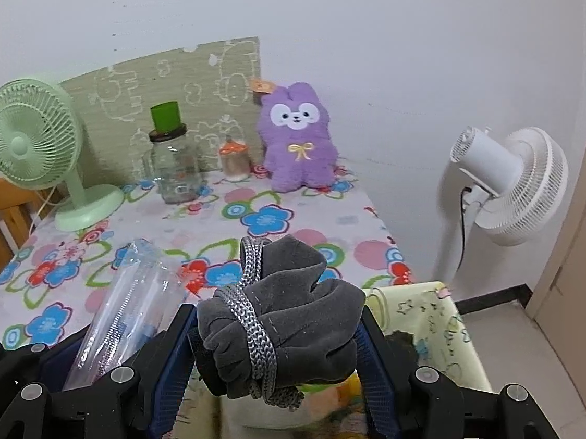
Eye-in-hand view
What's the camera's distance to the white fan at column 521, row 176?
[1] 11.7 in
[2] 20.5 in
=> 2
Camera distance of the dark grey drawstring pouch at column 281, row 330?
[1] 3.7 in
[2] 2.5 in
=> 1
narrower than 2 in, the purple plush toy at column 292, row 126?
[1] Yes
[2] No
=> 2
